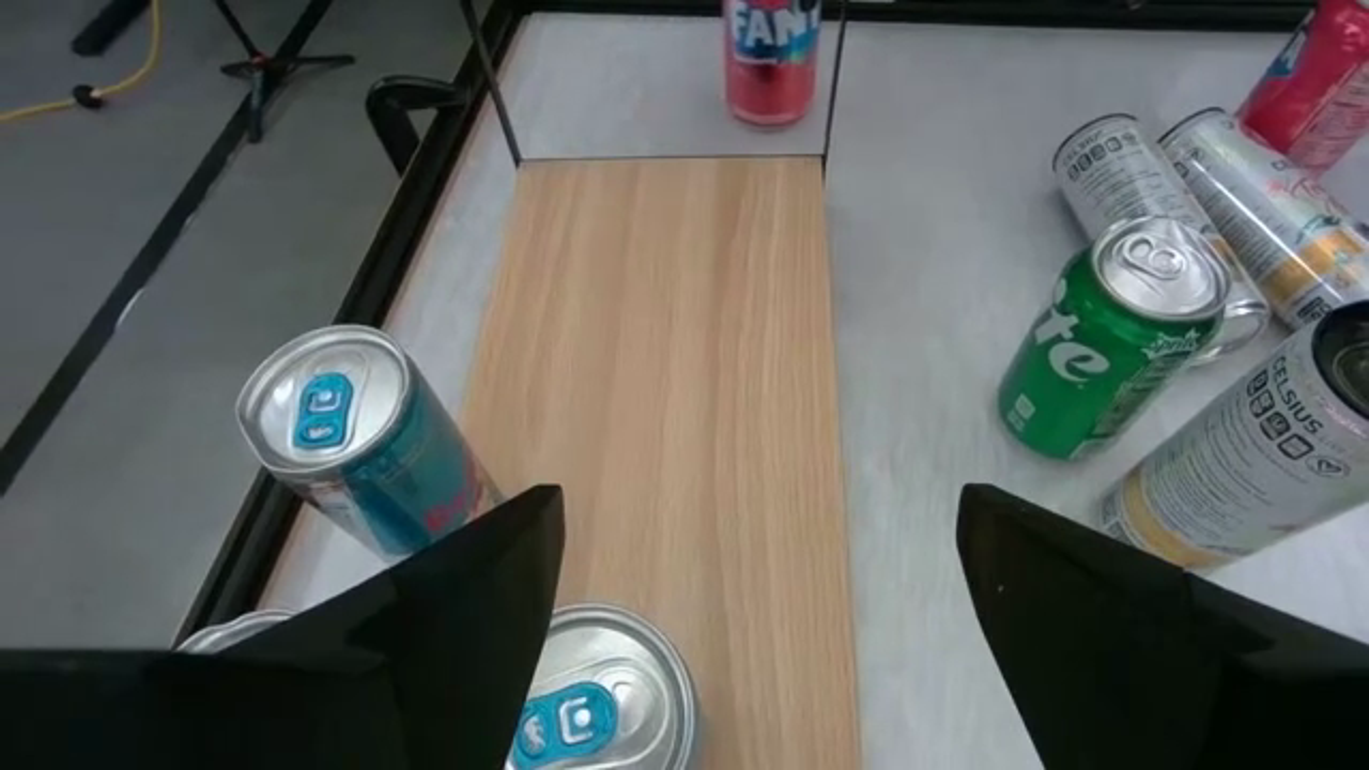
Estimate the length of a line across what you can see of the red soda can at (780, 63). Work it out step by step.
Actual size: about 6.1 cm
Opposite edges: (726, 63), (813, 63)
Apparent size = 813 - 726 = 87 px
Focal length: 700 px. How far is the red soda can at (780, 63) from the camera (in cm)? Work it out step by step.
Distance from the camera = focal length * actual size / apparent size = 700 * 6.1 / 87 = 49.1 cm
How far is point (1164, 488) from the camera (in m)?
0.302
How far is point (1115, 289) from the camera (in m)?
0.283
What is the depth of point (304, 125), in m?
1.786
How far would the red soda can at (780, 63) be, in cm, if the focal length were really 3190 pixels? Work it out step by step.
Distance from the camera = focal length * actual size / apparent size = 3190 * 6.1 / 87 = 223.7 cm
